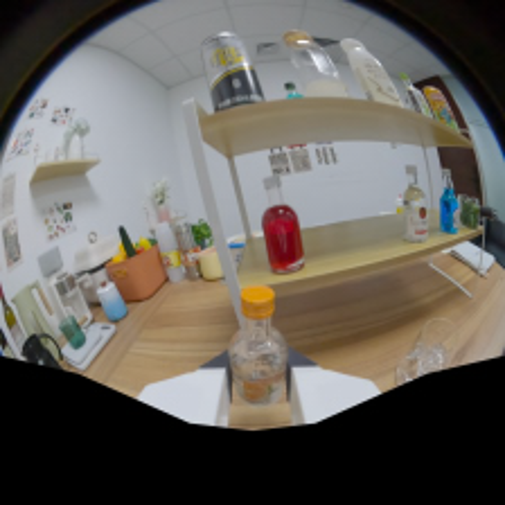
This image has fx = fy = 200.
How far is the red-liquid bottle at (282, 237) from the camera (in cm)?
20.2
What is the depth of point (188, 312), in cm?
46.9
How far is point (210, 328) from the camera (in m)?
0.392
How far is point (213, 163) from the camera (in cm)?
185.6
